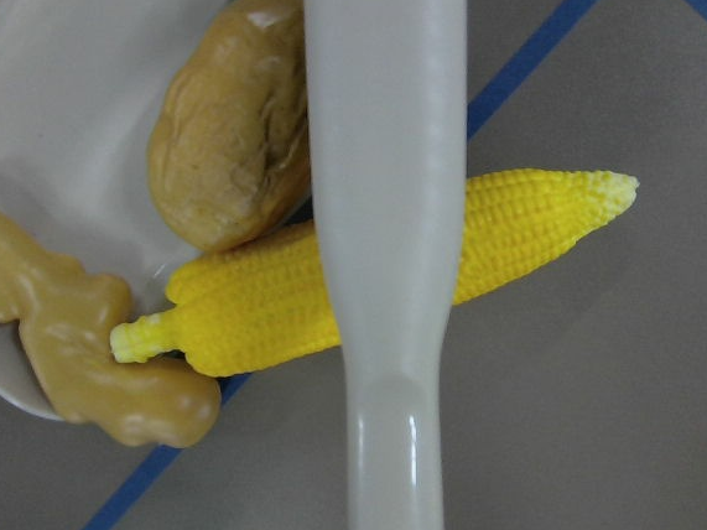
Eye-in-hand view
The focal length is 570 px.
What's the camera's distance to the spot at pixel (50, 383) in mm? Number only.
230

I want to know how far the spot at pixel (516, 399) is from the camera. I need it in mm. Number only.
253

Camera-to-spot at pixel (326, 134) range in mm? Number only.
134

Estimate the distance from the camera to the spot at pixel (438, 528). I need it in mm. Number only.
136

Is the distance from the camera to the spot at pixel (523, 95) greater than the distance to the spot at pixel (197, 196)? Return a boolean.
true

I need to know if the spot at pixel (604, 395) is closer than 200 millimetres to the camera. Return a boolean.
false

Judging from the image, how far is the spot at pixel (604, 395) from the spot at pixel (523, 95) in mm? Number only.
133

